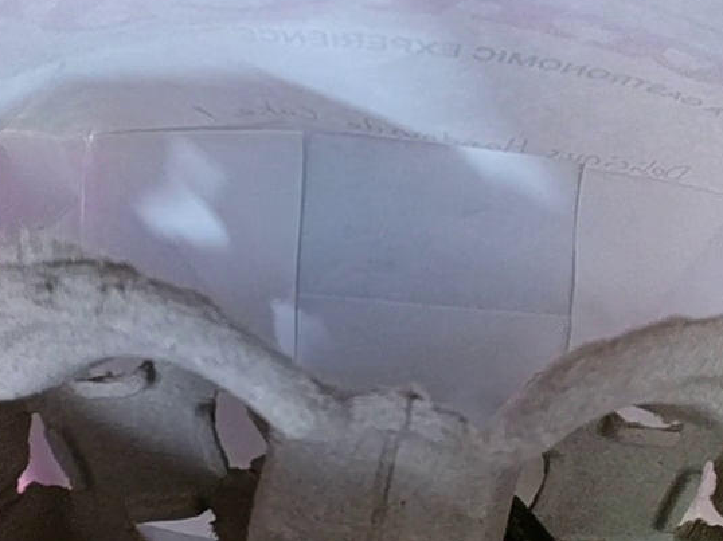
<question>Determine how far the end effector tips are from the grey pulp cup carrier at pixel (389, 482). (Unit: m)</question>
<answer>approx. 0.042 metres</answer>
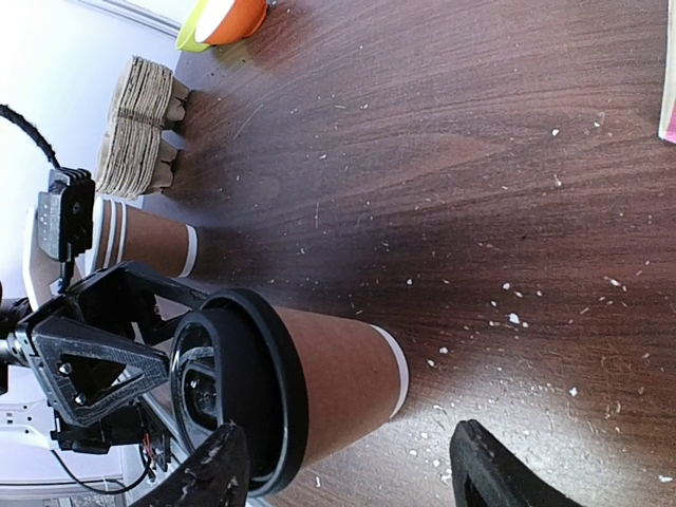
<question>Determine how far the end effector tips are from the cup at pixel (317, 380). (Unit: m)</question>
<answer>approx. 0.039 metres</answer>
